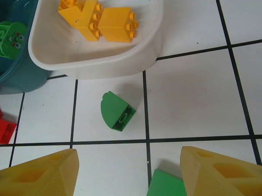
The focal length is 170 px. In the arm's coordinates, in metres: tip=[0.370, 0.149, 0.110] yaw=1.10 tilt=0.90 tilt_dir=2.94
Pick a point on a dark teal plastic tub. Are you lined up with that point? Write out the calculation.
Dark teal plastic tub: pixel (16, 82)
Going straight down, the gripper lands at: (158, 160)
Error right in the image ≈ -0.169 m
Error up in the image ≈ 0.099 m
Image right, in the arm's axes = (cos(yaw), sin(yaw)) = (cos(1.10), sin(1.10)) = (0.454, 0.891)
Image up, in the arm's axes = (-sin(yaw), cos(yaw)) = (-0.891, 0.454)
Move = error right × image right + error up × image up = -0.169 × (0.454, 0.891) + 0.099 × (-0.891, 0.454) = (-0.165, -0.106) m
New position = tip + move = (0.370, 0.149) + (-0.165, -0.106) = (0.205, 0.043) m
Length of the move = √((-0.165)² + (-0.106)²) = 0.196 m
Lined up (within 0.02 m)? 0.196 ≥ 0.02, so no
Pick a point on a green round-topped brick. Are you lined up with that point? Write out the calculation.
Green round-topped brick: pixel (118, 111)
Going straight down, the gripper lands at: (158, 160)
Error right in the image ≈ -0.032 m
Error up in the image ≈ 0.049 m
Image right, in the arm's axes = (cos(yaw), sin(yaw)) = (cos(1.10), sin(1.10)) = (0.454, 0.891)
Image up, in the arm's axes = (-sin(yaw), cos(yaw)) = (-0.891, 0.454)
Move = error right × image right + error up × image up = -0.032 × (0.454, 0.891) + 0.049 × (-0.891, 0.454) = (-0.058, -0.006) m
New position = tip + move = (0.370, 0.149) + (-0.058, -0.006) = (0.312, 0.143) m
Length of the move = √((-0.058)² + (-0.006)²) = 0.058 m
Lined up (within 0.02 m)? 0.058 ≥ 0.02, so no
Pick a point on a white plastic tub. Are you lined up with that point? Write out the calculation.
White plastic tub: pixel (115, 66)
Going straight down, the gripper lands at: (158, 160)
Error right in the image ≈ -0.027 m
Error up in the image ≈ 0.091 m
Image right, in the arm's axes = (cos(yaw), sin(yaw)) = (cos(1.10), sin(1.10)) = (0.454, 0.891)
Image up, in the arm's axes = (-sin(yaw), cos(yaw)) = (-0.891, 0.454)
Move = error right × image right + error up × image up = -0.027 × (0.454, 0.891) + 0.091 × (-0.891, 0.454) = (-0.093, 0.017) m
New position = tip + move = (0.370, 0.149) + (-0.093, 0.017) = (0.277, 0.166) m
Length of the move = √((-0.093)² + 0.017²) = 0.095 m
Lined up (within 0.02 m)? 0.095 ≥ 0.02, so no
